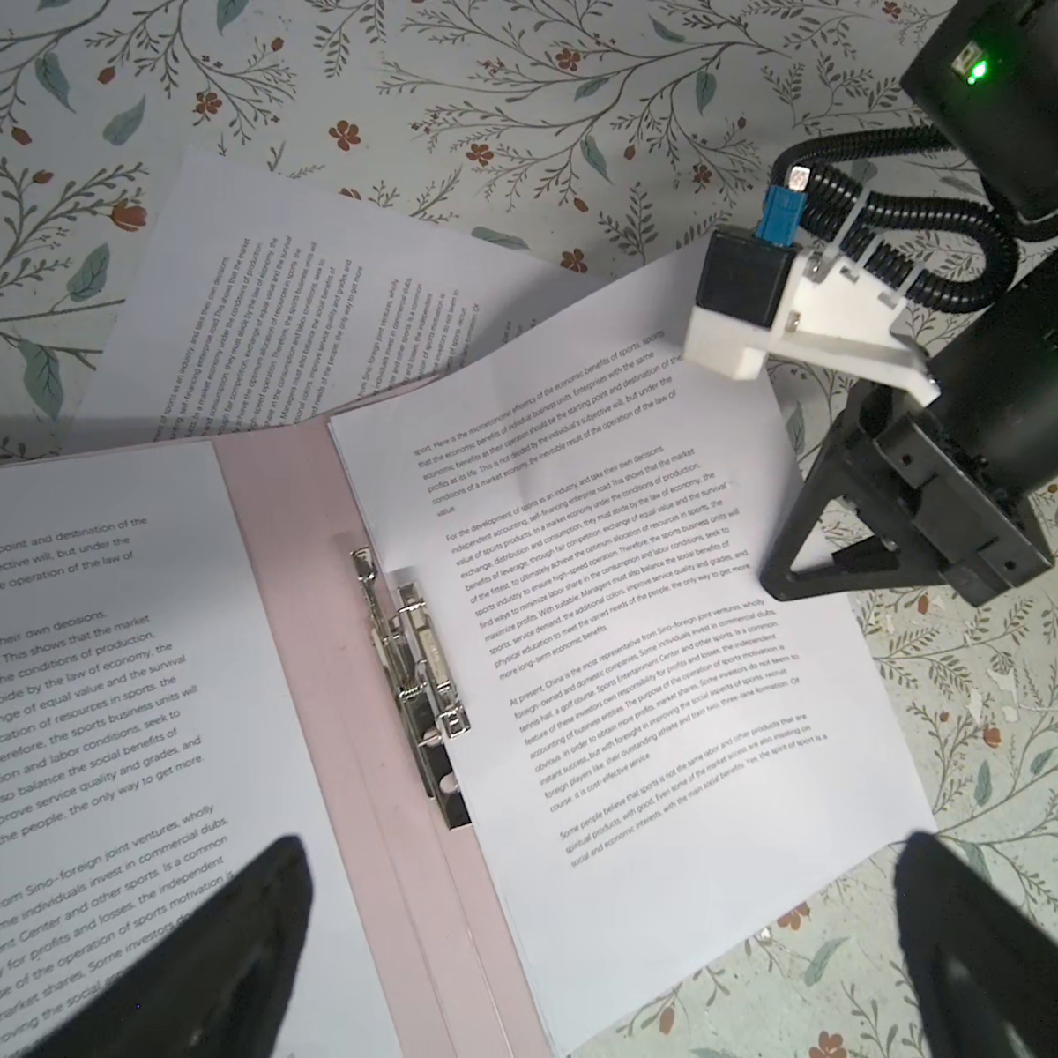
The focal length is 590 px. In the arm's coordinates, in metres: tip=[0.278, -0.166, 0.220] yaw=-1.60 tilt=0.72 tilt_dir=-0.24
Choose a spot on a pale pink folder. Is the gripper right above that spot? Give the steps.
Pale pink folder: pixel (462, 1008)
Spot straight below the gripper: (516, 745)
Offset right in the image ≈ -0.021 m
Offset up in the image ≈ -0.105 m
Image right, in the arm's axes = (cos(yaw), sin(yaw)) = (cos(-1.60), sin(-1.60)) = (-0.029, -1.000)
Image up, in the arm's axes = (-sin(yaw), cos(yaw)) = (1.000, -0.029)
Move = offset right * image right + offset up * image up = -0.021 * (-0.029, -1.000) + (-0.105) * (1.000, -0.029) = (-0.104, 0.024) m
Goal = tip + move = (0.278, -0.166) + (-0.104, 0.024) = (0.174, -0.142) m
Distance to move = sqrt((-0.104)^2 + 0.024^2) = 0.107 m
Lined up (within 0.02 m)? 0.107 >= 0.02, so no
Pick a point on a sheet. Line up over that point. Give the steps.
Sheet: pixel (685, 762)
Spot straight below the gripper: (516, 745)
Offset right in the image ≈ 0.086 m
Offset up in the image ≈ -0.009 m
Image right, in the arm's axes = (cos(yaw), sin(yaw)) = (cos(-1.60), sin(-1.60)) = (-0.029, -1.000)
Image up, in the arm's axes = (-sin(yaw), cos(yaw)) = (1.000, -0.029)
Move = offset right * image right + offset up * image up = 0.086 * (-0.029, -1.000) + (-0.009) * (1.000, -0.029) = (-0.011, -0.086) m
Goal = tip + move = (0.278, -0.166) + (-0.011, -0.086) = (0.267, -0.252) m
Distance to move = sqrt((-0.011)^2 + (-0.086)^2) = 0.087 m
Lined up before the move (within 0.02 m)? 0.087 >= 0.02, so no
